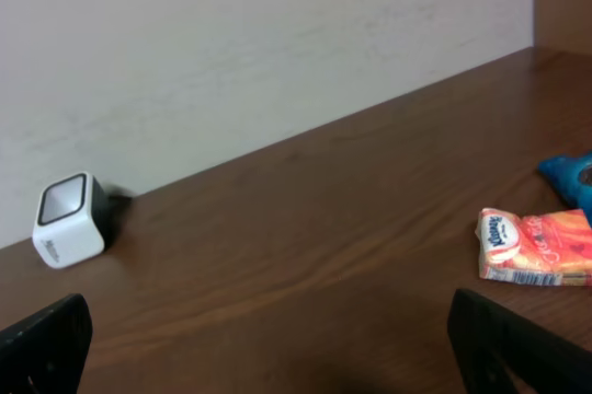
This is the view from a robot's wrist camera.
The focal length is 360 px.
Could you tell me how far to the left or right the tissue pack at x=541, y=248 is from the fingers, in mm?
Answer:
Right 195 mm.
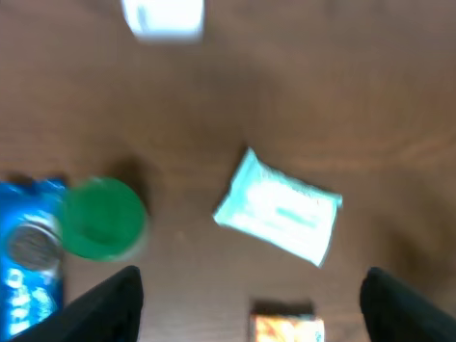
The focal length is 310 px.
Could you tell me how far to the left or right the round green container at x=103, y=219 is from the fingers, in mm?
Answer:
Left 116 mm.
